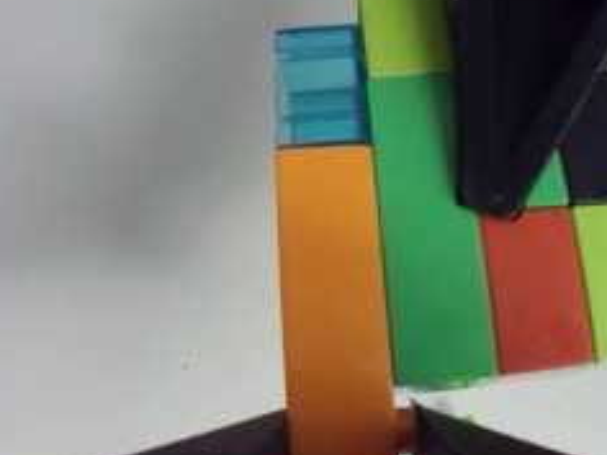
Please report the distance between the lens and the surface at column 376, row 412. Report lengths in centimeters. 9.7
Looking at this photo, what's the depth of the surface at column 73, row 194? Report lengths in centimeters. 22.5
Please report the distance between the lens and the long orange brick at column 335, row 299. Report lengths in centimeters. 10.2
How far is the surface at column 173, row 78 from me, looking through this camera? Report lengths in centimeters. 28.6
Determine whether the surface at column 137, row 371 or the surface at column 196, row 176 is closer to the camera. surface at column 137, row 371
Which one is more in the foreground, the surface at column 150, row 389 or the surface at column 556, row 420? surface at column 150, row 389
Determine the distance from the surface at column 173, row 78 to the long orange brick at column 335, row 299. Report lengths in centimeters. 21.6
